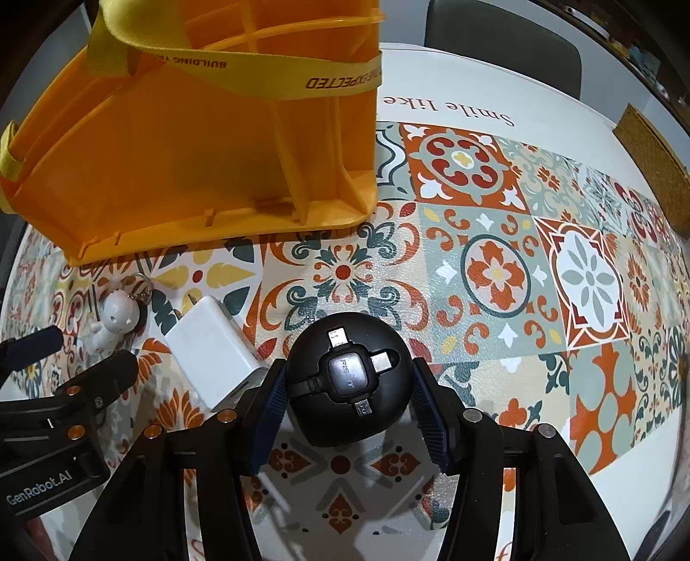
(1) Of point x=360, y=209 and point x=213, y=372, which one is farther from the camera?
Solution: point x=360, y=209
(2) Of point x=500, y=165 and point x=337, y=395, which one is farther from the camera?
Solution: point x=500, y=165
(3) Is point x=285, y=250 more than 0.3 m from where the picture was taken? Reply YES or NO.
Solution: NO
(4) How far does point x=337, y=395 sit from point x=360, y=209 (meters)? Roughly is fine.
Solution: 0.09
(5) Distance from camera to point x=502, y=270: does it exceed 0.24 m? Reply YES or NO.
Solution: NO
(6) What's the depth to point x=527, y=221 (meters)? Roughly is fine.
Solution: 0.16
